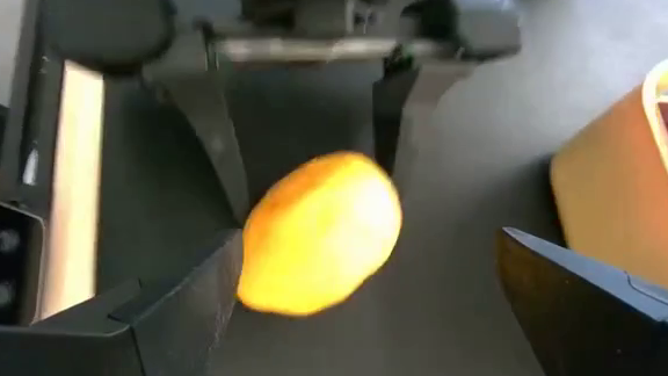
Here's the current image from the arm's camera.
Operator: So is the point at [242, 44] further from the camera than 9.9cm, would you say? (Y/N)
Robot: Y
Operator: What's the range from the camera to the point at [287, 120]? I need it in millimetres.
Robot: 221mm
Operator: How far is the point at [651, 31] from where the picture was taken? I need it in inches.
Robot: 13.7in
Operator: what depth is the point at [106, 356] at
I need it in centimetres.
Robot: 5.4cm
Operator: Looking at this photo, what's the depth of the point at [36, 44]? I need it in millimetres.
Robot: 199mm
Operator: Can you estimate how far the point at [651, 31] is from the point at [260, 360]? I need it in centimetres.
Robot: 44.3cm
